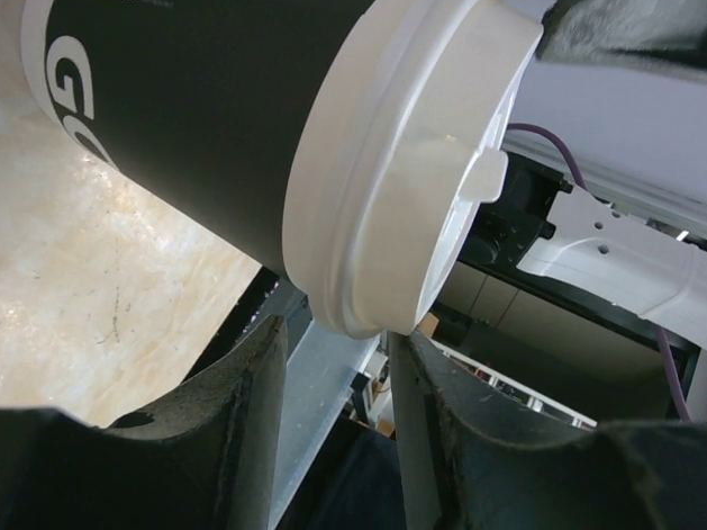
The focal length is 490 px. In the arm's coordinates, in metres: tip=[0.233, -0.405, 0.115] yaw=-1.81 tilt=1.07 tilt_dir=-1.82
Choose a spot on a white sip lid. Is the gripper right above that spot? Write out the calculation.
White sip lid: at (399, 167)
Spot straight below the gripper: (101, 211)
Error right in the image ≈ -0.006 m (measured parallel to the ground, though from here the point appears right of the landing spot)
Error up in the image ≈ 0.072 m
Image right, in the arm's axes = (cos(yaw), sin(yaw)) = (cos(-1.81), sin(-1.81)) = (-0.237, -0.972)
Image up, in the arm's axes = (-sin(yaw), cos(yaw)) = (0.972, -0.237)
Move = error right × image right + error up × image up = -0.006 × (-0.237, -0.972) + 0.072 × (0.972, -0.237) = (0.071, -0.011) m
New position = tip + move = (0.233, -0.405) + (0.071, -0.011) = (0.304, -0.416) m
Distance to move = √(0.071² + (-0.011)²) = 0.072 m
Lined up (within 0.02 m)? 0.072 ≥ 0.02, so no
